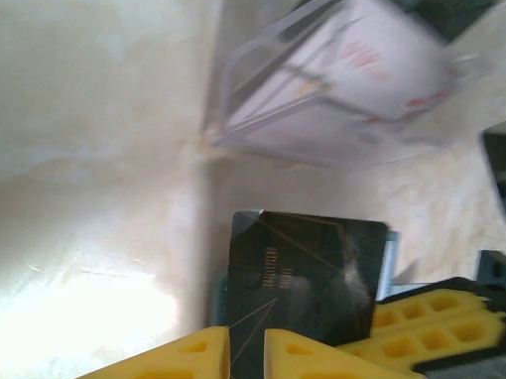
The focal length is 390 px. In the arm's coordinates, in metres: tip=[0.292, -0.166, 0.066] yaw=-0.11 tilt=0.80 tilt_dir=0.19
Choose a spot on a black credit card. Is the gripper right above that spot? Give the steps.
Black credit card: at (306, 276)
Where the gripper would land: (131, 276)
Error right in the image ≈ 0.044 m
Error up in the image ≈ 0.000 m
Image right, in the arm's axes = (cos(yaw), sin(yaw)) = (cos(-0.11), sin(-0.11)) = (0.994, -0.110)
Image up, in the arm's axes = (-sin(yaw), cos(yaw)) = (0.110, 0.994)
Move = error right × image right + error up × image up = 0.044 × (0.994, -0.110) + 0.000 × (0.110, 0.994) = (0.044, -0.005) m
New position = tip + move = (0.292, -0.166) + (0.044, -0.005) = (0.336, -0.171) m
Distance to move = √(0.044² + (-0.005)²) = 0.044 m
Lined up (within 0.02 m)? 0.044 ≥ 0.02, so no
